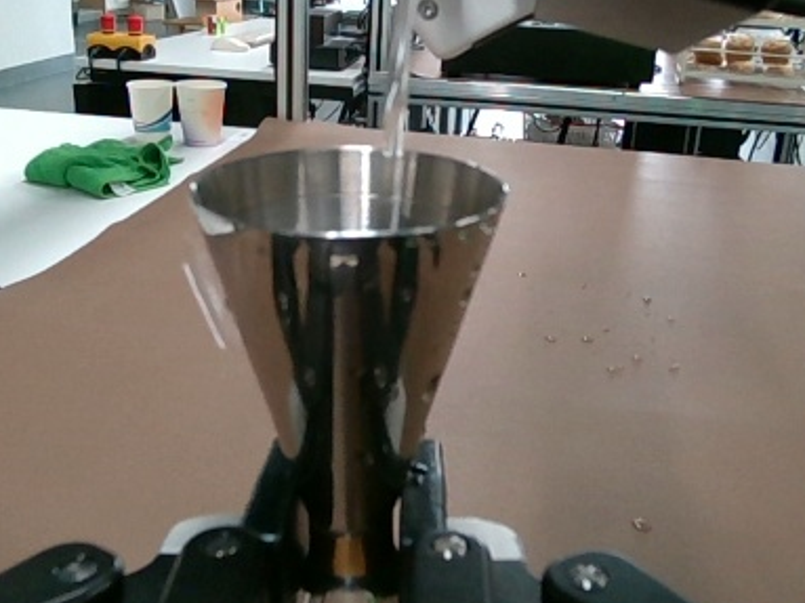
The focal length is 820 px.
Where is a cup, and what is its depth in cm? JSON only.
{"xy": [200, 97], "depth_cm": 115.3}
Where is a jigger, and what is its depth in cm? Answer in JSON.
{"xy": [349, 248], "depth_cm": 11.0}
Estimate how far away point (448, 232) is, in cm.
11.3
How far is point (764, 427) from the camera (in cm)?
51.6
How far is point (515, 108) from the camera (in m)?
1.826
